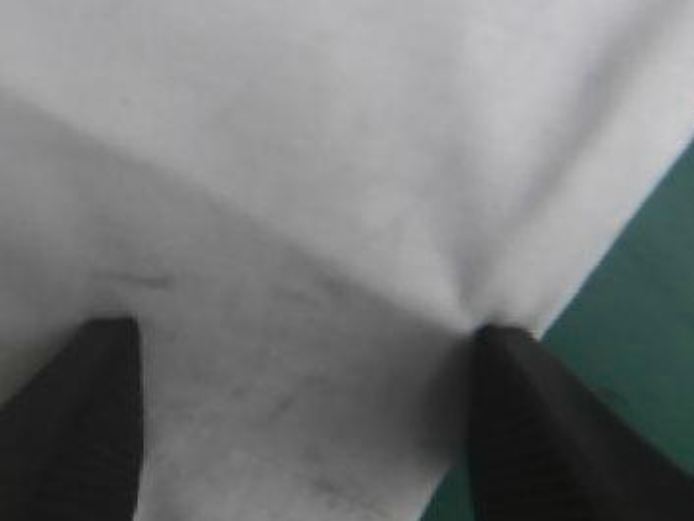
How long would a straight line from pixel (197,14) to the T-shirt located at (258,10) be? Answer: ~0.6 centimetres
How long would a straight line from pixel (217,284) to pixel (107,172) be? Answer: ~1.9 centimetres
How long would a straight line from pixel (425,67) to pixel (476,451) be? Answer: ~4.9 centimetres
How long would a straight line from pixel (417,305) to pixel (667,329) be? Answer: ~2.9 centimetres
